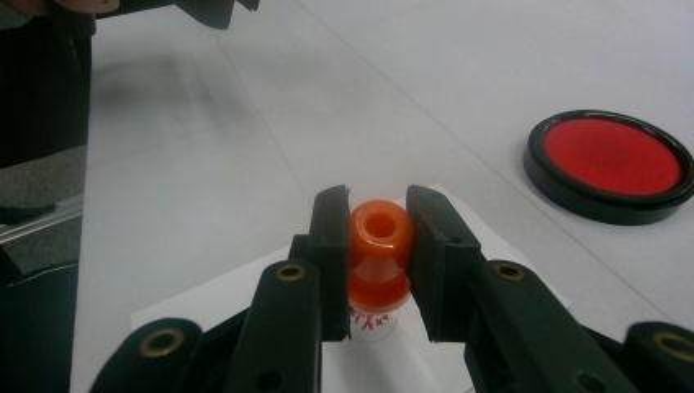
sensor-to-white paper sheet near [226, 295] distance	14.5 centimetres.
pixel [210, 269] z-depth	15.5 centimetres.
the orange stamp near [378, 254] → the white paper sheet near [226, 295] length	9.0 centimetres.
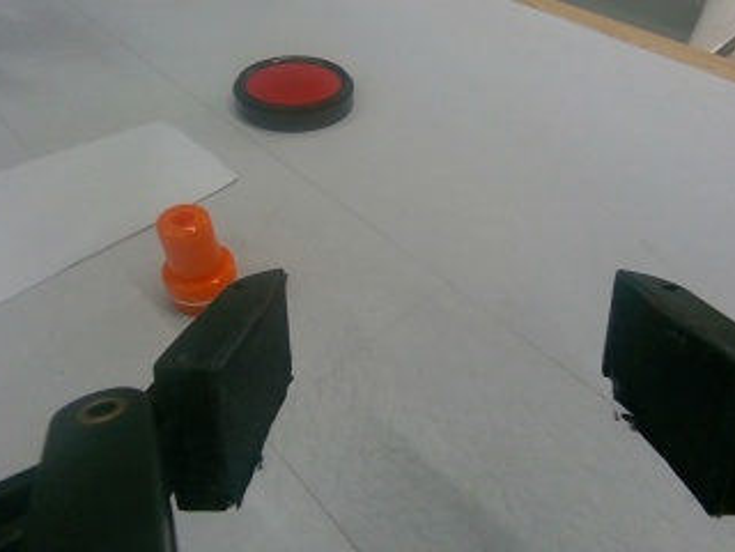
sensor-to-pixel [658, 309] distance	8.0 centimetres.
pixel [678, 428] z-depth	7.6 centimetres.
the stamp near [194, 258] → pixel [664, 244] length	20.1 centimetres.
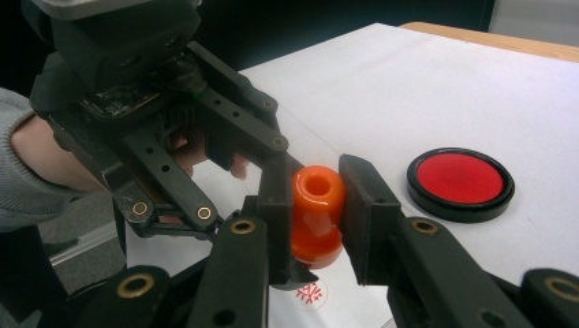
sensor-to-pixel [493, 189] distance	20.1 centimetres.
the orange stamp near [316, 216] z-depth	8.2 centimetres.
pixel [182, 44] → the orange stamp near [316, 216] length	8.8 centimetres.
